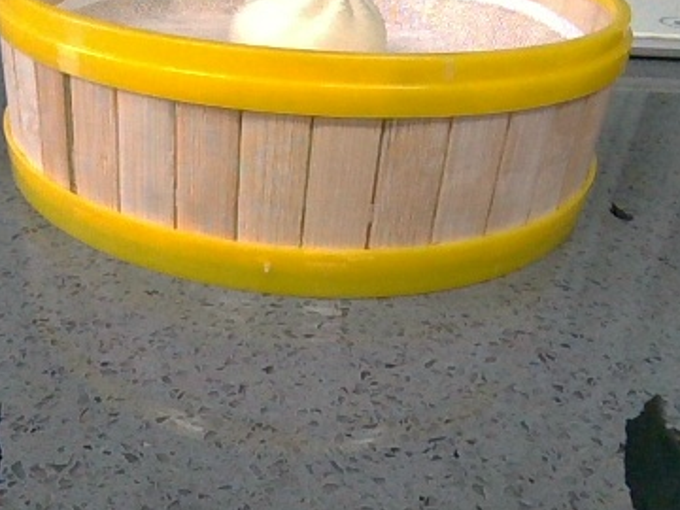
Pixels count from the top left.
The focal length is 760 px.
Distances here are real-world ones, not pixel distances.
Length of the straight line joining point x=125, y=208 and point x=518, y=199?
4.4 inches

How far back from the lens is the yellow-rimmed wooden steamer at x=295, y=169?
7.6 inches

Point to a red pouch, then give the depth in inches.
I can't spot any red pouch.

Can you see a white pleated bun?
yes

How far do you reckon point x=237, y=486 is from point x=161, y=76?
3.9 inches

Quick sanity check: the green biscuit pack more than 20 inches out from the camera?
I can't tell, because I don't see any green biscuit pack.

